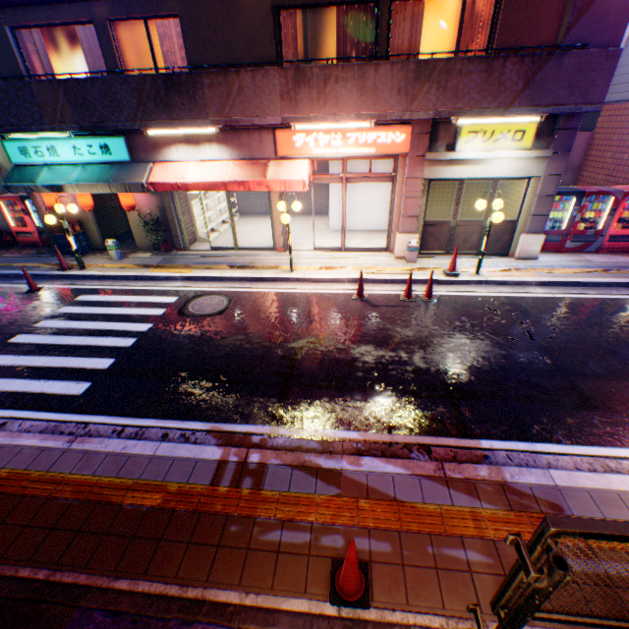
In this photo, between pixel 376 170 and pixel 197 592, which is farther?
pixel 376 170

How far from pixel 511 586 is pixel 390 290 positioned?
7967mm

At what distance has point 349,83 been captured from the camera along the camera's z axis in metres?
7.98

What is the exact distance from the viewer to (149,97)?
859 cm

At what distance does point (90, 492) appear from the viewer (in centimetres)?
415

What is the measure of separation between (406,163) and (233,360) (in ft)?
25.9

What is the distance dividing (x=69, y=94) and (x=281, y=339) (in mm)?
9113

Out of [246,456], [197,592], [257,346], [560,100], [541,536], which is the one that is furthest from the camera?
[560,100]

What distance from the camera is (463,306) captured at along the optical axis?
8531 millimetres

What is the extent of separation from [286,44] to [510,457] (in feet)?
37.4

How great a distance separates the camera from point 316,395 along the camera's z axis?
584 centimetres

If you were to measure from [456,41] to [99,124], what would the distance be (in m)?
10.4

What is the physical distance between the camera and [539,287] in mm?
9320

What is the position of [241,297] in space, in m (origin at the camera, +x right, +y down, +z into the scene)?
(-2.18, -0.51, 9.38)

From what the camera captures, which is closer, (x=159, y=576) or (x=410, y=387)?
(x=159, y=576)

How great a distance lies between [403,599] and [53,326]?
9.59 meters

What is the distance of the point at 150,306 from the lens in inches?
357

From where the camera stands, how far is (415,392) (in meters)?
5.83

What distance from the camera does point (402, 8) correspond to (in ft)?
27.6

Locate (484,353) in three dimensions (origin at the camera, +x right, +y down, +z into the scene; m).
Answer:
(3.65, 0.84, 6.77)

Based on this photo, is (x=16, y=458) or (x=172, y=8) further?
(x=172, y=8)

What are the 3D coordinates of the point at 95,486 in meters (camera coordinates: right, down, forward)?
(-2.93, 2.31, 4.22)

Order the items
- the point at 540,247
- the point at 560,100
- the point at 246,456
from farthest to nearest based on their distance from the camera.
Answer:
the point at 540,247, the point at 560,100, the point at 246,456
